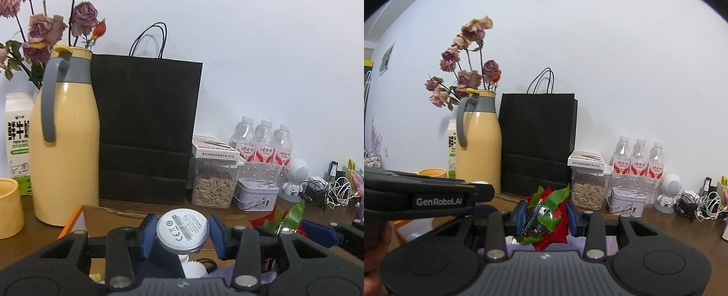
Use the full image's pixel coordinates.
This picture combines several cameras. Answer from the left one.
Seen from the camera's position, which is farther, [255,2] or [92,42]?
[255,2]

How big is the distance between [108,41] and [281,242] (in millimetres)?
584

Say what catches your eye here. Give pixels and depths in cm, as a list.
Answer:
- yellow jug [67,151]: 30.8 cm
- black paper bag [144,128]: 45.9 cm
- patterned tin [256,193]: 49.4 cm

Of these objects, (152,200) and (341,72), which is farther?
(341,72)

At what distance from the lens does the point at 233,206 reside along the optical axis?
1.698ft

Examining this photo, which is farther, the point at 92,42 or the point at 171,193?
the point at 171,193

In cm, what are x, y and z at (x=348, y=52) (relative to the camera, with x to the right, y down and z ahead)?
(63.0, -38.5, 58.0)

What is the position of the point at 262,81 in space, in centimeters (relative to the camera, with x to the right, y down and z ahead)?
(23.2, -19.7, 57.7)

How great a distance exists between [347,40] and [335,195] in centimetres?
59.5

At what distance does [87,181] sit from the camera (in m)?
0.351

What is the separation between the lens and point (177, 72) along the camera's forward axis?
43.9 cm

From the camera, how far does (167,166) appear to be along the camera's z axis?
47.1 cm

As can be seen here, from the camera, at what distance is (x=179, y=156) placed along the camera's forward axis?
46.8cm

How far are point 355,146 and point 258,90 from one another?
514mm

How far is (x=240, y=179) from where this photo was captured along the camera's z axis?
0.551m

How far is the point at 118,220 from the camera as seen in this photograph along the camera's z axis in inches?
11.72

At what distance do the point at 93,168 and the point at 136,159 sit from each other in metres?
0.119

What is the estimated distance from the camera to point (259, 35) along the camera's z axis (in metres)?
0.546
